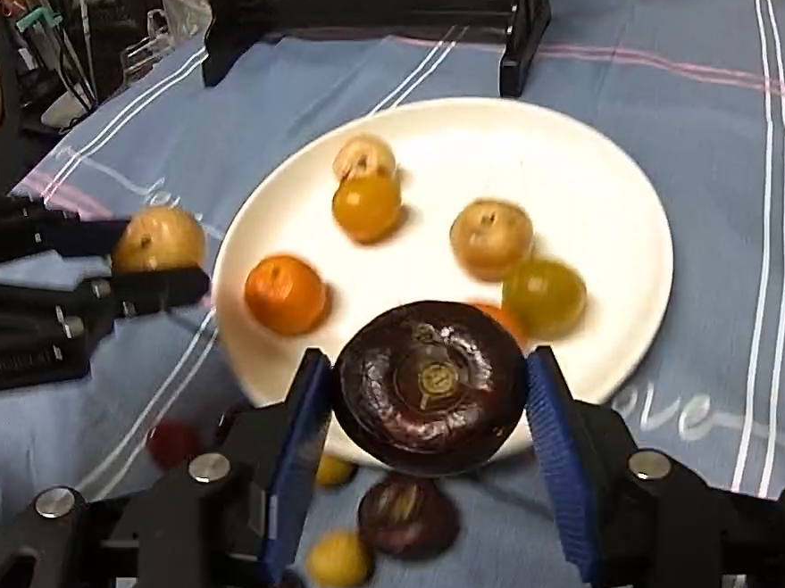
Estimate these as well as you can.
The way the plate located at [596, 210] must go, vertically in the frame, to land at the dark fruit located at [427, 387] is down.
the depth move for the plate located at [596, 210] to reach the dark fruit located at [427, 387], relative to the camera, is closer
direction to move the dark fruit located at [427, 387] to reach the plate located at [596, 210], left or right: right
